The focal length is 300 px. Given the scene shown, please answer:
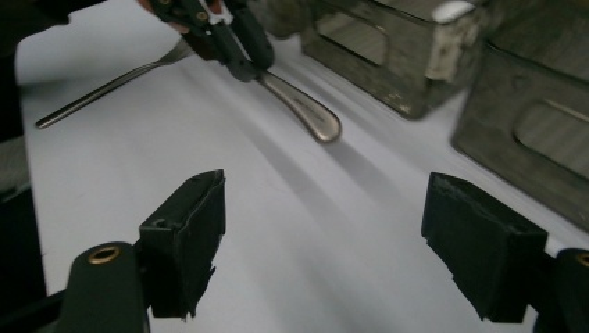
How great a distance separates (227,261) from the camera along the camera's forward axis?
18.1 cm

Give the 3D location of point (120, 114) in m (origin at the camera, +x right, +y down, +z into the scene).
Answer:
(-0.165, -0.049, 0.285)

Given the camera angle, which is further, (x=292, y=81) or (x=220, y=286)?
(x=292, y=81)

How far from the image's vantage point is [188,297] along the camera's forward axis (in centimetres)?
6.9

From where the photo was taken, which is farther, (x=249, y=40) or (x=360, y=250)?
(x=249, y=40)

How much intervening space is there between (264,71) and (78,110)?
0.697 feet

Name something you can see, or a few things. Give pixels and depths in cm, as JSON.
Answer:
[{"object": "fork", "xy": [103, 90], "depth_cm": 31.0}, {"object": "held handle", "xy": [306, 115], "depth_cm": 17.5}]

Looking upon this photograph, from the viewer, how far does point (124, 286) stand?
0.179 ft

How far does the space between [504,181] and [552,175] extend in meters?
0.029

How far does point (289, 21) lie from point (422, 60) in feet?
0.568

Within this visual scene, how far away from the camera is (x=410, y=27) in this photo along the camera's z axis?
7.16 inches

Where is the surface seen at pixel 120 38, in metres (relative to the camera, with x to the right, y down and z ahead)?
(-0.221, -0.163, 0.380)

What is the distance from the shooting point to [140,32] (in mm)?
381

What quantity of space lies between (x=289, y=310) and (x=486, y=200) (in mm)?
119

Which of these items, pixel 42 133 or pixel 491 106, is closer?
pixel 491 106

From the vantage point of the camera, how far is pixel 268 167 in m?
0.221

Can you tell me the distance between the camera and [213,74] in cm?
30.5

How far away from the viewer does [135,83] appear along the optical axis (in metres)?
0.312
